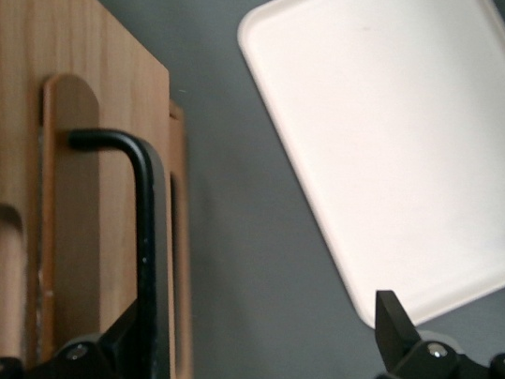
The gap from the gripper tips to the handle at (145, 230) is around 0.060m.
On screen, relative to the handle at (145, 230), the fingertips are lower.
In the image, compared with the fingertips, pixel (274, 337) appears lower.
